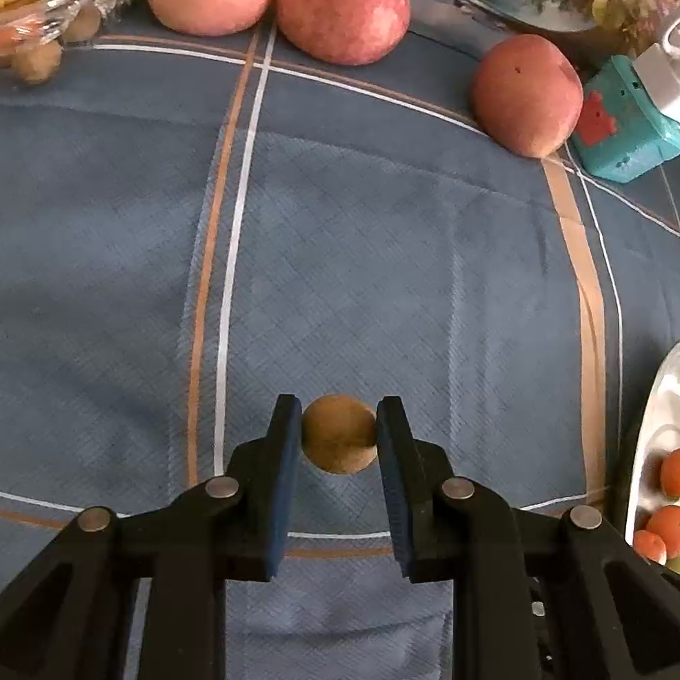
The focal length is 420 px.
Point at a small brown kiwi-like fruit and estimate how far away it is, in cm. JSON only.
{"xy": [339, 424], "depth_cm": 11.4}
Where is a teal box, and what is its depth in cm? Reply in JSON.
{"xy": [623, 138], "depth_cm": 23.9}
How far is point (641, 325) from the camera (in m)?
0.235
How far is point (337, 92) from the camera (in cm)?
20.4
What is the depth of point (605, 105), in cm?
24.4
